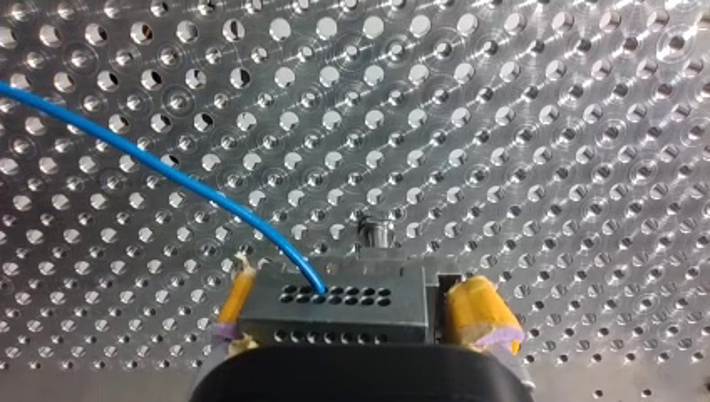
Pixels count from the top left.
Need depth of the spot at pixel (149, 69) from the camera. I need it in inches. 8.9 inches
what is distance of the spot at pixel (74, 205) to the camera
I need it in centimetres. 25.8 centimetres
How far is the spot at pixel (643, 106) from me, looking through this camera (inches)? 9.0 inches
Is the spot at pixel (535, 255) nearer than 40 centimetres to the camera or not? yes
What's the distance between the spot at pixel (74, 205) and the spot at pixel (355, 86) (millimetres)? 156 millimetres
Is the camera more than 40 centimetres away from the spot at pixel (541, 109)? no
